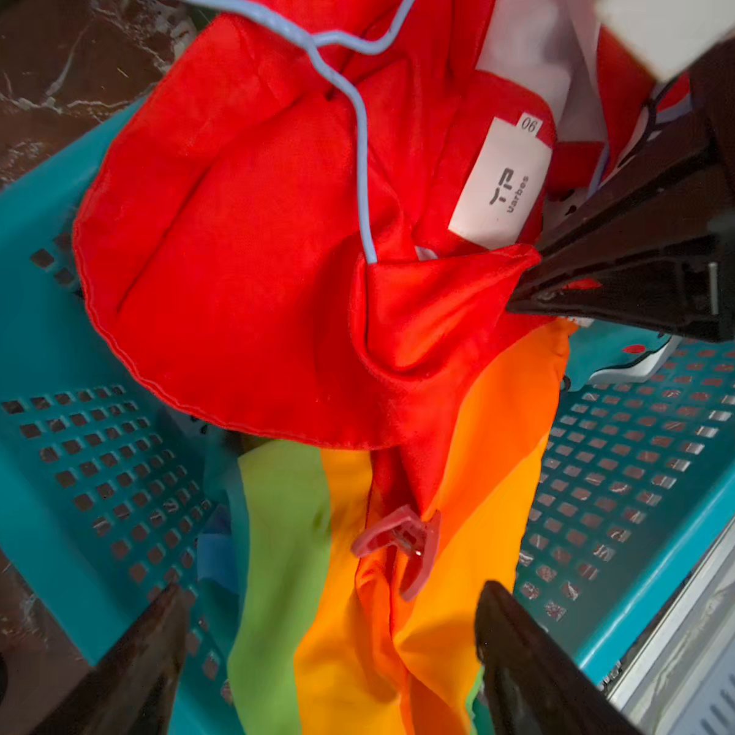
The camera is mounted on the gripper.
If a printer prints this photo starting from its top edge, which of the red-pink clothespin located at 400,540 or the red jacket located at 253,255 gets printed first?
The red jacket.
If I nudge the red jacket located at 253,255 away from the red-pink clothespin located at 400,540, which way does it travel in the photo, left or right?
Left.
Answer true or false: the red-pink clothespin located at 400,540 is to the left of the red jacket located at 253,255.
False.
